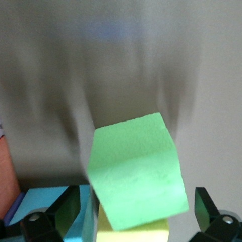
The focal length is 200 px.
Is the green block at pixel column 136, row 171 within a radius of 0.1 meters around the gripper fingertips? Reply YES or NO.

YES.

